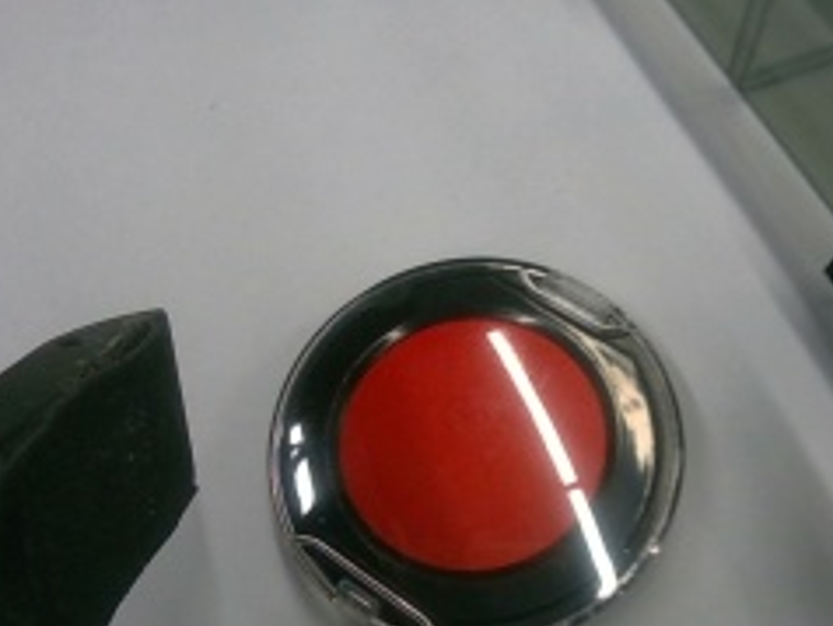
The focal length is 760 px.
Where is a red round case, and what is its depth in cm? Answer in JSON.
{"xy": [474, 449], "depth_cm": 11.6}
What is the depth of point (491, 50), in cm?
16.1
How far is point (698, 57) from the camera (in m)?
0.158
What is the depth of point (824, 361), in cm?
12.8
